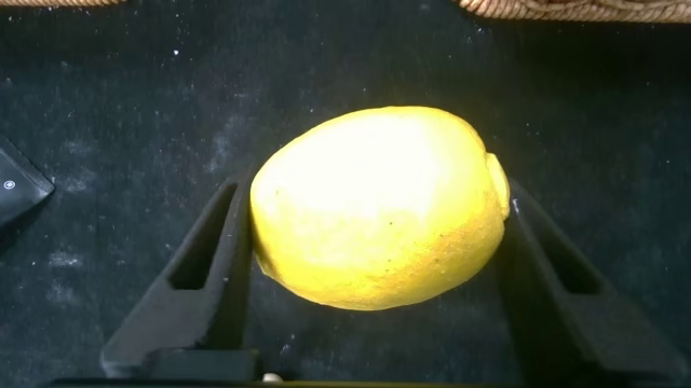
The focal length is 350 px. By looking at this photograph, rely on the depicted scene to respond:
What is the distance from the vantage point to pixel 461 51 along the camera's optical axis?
0.439 ft

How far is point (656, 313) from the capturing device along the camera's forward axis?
0.455 feet

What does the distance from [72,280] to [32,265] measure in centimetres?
1.9

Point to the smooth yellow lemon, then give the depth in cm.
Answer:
(377, 205), 8.4 cm

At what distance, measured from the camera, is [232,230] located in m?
0.093

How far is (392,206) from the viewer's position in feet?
0.274

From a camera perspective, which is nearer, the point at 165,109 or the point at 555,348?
the point at 555,348

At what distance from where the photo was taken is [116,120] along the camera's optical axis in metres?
0.146

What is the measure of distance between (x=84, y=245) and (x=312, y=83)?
122mm

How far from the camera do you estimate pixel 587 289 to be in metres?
0.080

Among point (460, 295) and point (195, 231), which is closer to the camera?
point (195, 231)

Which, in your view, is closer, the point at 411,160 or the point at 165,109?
the point at 411,160

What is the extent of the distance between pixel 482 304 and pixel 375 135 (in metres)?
0.094

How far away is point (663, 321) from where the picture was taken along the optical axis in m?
0.139

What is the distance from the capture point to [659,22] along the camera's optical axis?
0.416 feet

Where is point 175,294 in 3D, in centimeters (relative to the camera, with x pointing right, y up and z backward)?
(-3.6, -2.1, -7.5)

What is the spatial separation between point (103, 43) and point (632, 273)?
23.3 centimetres

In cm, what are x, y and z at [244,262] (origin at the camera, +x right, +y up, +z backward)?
(-2.7, -1.8, -9.7)
